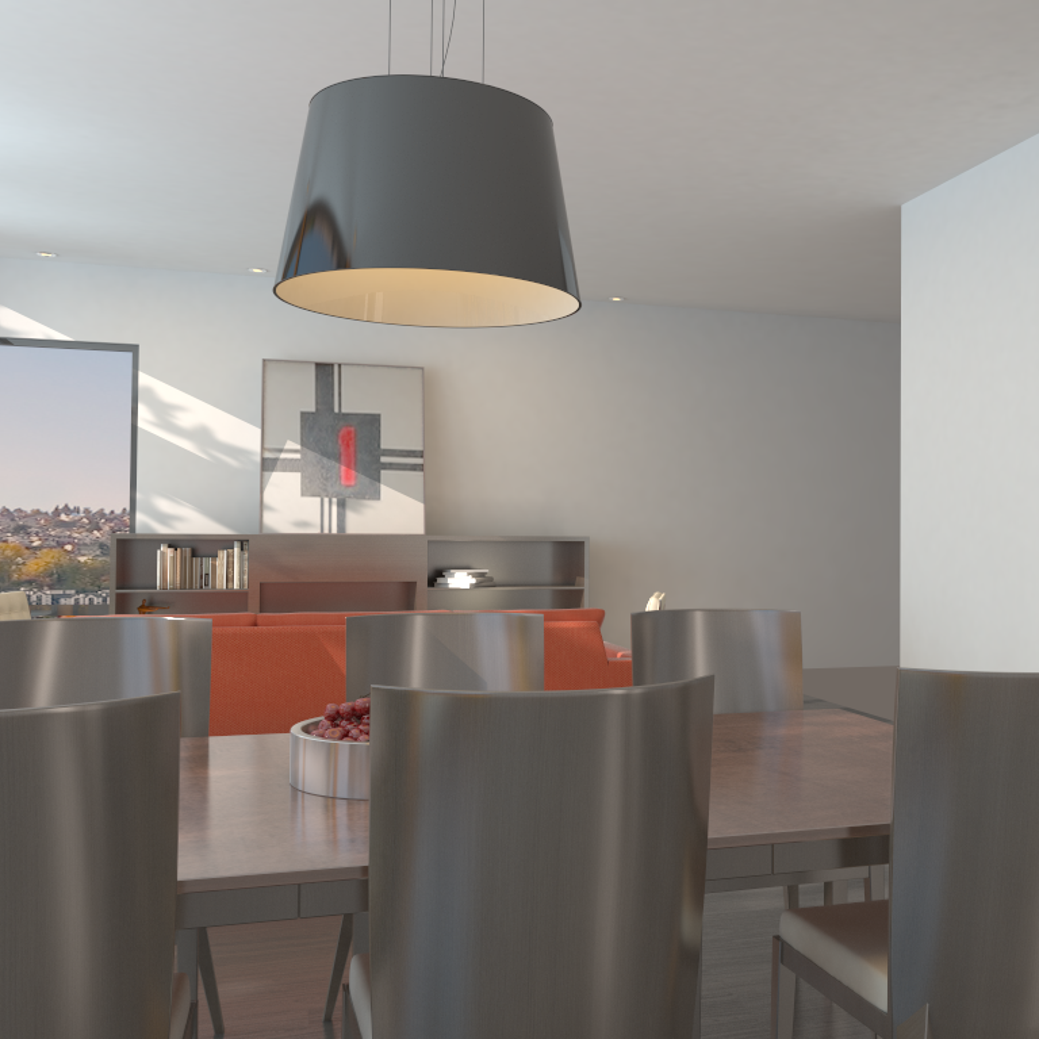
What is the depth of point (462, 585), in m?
9.216
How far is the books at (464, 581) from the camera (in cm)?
923.6
